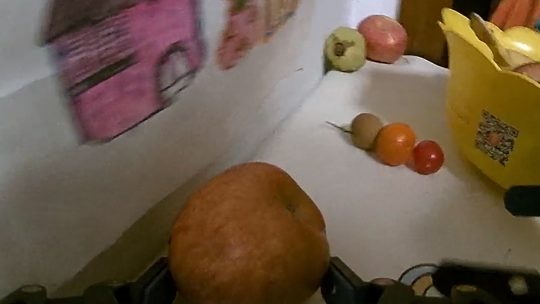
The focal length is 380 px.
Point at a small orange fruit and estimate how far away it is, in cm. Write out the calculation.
Position in the image: (394, 143)
Edge pixels: (388, 165), (400, 122)
Size in the image = √((400 − 388)² + (165 − 122)²) = 45 px
True size ≈ 3.2 cm
Distance from the camera = focal length × true size / size in the image = 380 × 3.2 / 45 = 27.0 cm
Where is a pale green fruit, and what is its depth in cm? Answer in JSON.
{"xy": [346, 43], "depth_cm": 39.3}
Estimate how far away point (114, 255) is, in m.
0.15
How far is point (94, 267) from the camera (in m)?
0.14
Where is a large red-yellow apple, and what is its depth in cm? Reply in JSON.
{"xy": [249, 251], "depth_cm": 12.0}
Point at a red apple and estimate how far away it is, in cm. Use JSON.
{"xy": [386, 36], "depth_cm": 43.1}
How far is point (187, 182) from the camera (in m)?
0.18
